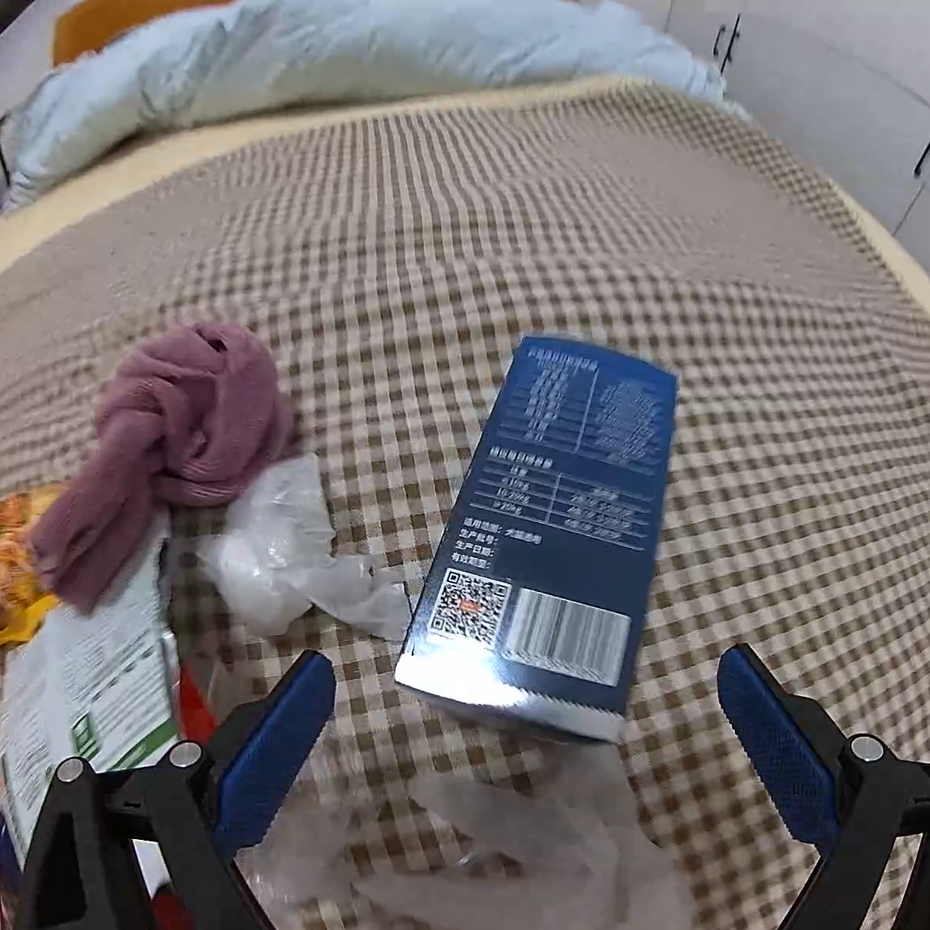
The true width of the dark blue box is 5.3 centimetres.
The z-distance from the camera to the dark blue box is 11.0 centimetres.
